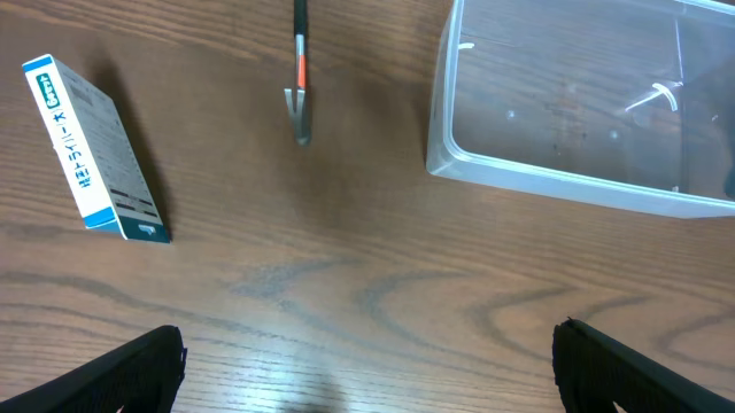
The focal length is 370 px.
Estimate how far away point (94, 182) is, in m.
0.258
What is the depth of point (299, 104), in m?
0.318
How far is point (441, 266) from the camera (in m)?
0.353
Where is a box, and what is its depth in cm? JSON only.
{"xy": [113, 199], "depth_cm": 26.2}
